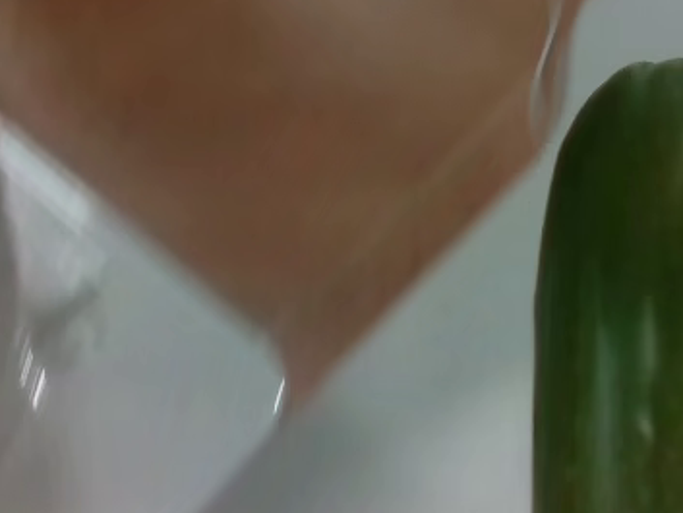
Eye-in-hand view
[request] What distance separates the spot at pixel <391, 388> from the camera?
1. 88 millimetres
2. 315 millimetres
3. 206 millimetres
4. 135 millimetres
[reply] 2
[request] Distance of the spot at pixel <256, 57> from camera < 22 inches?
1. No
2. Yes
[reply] 1
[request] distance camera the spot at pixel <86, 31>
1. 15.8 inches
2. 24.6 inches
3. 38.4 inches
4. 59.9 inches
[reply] 3
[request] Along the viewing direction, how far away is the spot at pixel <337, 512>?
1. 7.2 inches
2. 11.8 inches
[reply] 2
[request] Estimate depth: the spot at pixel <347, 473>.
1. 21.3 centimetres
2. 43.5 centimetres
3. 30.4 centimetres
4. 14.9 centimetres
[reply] 3
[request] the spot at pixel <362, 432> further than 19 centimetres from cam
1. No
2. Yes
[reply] 2
